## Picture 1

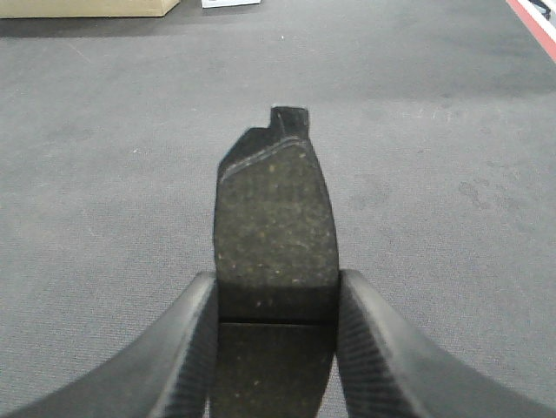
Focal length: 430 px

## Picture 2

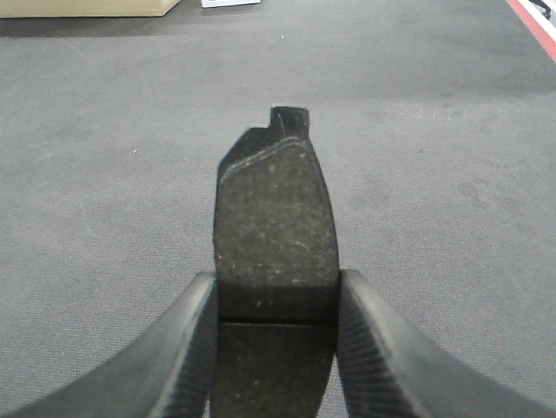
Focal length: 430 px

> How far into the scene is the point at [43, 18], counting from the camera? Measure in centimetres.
105.7
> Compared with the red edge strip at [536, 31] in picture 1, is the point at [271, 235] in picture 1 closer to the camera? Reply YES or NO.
YES
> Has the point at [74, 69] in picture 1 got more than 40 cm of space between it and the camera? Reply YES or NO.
YES
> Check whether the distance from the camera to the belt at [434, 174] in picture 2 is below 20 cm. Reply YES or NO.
NO
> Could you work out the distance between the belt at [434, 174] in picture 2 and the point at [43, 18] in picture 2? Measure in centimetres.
102.4
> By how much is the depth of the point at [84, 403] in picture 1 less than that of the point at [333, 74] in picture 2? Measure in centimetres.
65.1
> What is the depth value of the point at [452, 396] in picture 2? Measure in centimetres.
6.4
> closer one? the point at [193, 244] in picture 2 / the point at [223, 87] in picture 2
point at [193, 244] in picture 2
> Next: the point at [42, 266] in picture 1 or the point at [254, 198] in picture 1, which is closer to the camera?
point at [254, 198] in picture 1
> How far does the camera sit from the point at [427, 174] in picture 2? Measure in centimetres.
49.7
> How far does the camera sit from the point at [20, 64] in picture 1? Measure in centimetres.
85.3
